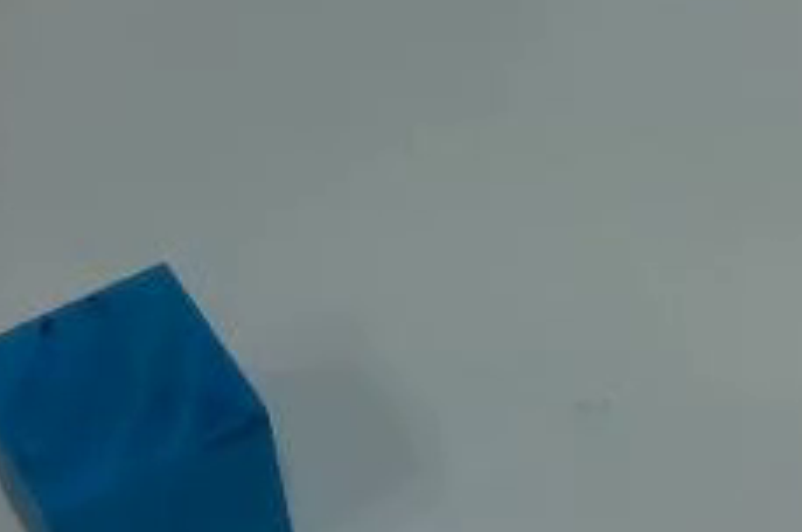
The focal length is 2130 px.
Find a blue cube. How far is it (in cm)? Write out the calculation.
Location: (124, 432)
Opposite edges: (14, 505), (252, 386)
Span in the image = sqrt((252 - 14)**2 + (505 - 386)**2) = 266 px
Real span ~ 5.3 cm
Distance = focal length * real span / span in the image = 2130 * 5.3 / 266 = 42.4 cm
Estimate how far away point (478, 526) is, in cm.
46.8
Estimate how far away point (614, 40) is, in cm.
56.6
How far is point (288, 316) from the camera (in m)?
0.509
